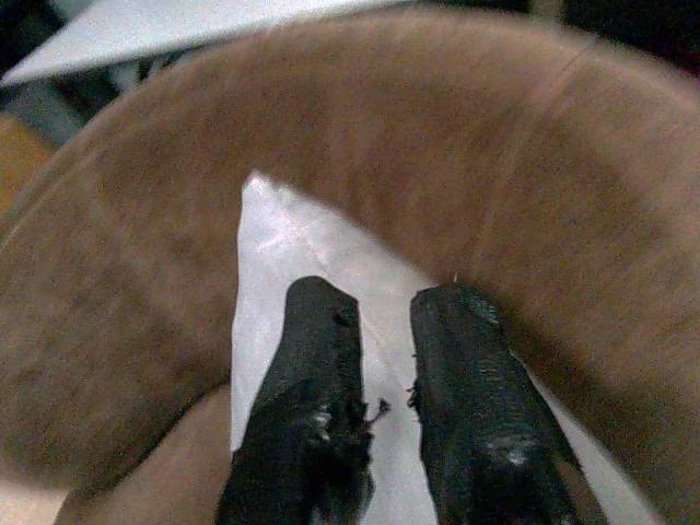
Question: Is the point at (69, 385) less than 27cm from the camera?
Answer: nope

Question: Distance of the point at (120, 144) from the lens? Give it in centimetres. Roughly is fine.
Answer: approximately 47cm

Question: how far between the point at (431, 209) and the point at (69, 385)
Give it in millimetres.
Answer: approximately 464mm

